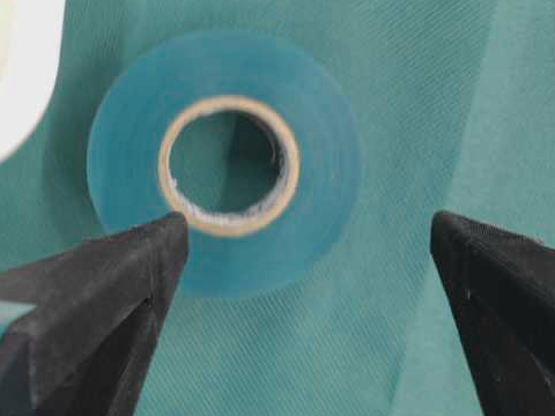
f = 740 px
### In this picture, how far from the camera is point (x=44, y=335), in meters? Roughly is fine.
0.10 meters, roughly.

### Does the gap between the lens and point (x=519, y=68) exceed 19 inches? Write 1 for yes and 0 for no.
0

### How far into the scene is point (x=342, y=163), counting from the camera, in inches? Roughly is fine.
I'd estimate 8 inches.

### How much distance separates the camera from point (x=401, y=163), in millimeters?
I'd estimate 219 millimeters.

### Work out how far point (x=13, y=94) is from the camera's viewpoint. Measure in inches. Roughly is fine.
It's about 6 inches away.

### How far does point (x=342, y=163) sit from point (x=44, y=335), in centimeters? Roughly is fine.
The distance is about 11 centimeters.

